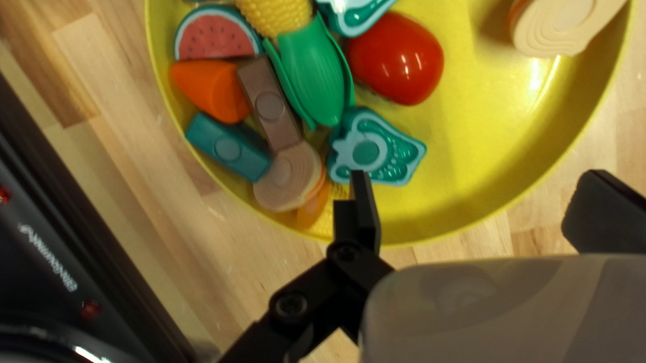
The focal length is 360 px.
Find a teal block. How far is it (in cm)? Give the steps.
Position in the image: (228, 145)
Edge pixels: (193, 119), (269, 166)
Size in the image = sqrt((269 - 193)^2 + (166 - 119)^2) = 89 px
Physical size ≈ 5.2 cm
Depth = focal length * physical size / size in the image = 360 * 5.2 / 89 = 21.0 cm
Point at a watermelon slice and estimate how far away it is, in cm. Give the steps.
Position in the image: (216, 37)
Edge pixels: (176, 33), (252, 29)
Size in the image = sqrt((252 - 176)^2 + (33 - 29)^2) = 76 px
Physical size ≈ 4.2 cm
Depth = focal length * physical size / size in the image = 360 * 4.2 / 76 = 19.9 cm
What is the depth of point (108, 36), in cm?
22.3
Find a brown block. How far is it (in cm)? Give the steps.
Position in the image: (270, 105)
Edge pixels: (250, 62), (287, 148)
Size in the image = sqrt((287 - 250)^2 + (148 - 62)^2) = 94 px
Physical size ≈ 5.1 cm
Depth = focal length * physical size / size in the image = 360 * 5.1 / 94 = 19.5 cm
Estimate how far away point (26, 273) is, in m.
0.238
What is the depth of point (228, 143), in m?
0.216
